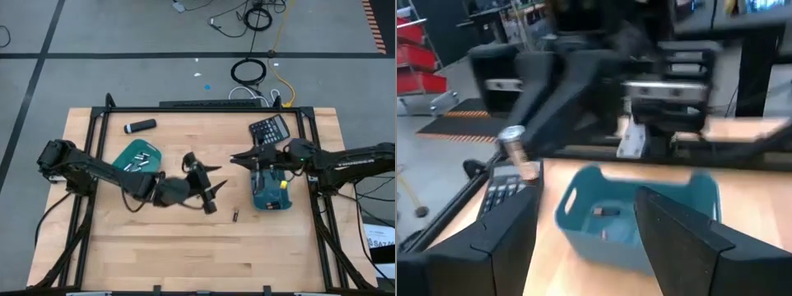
In the gripper frame, what is the left/right and up/down move toward the coppery cylinder seen at (514,149)?
That's 35 mm to the left and 13 mm up.
How much reach is still needed along the approach axis to get level with the coppery cylinder seen at (514,149)?
Around 20 mm to go.
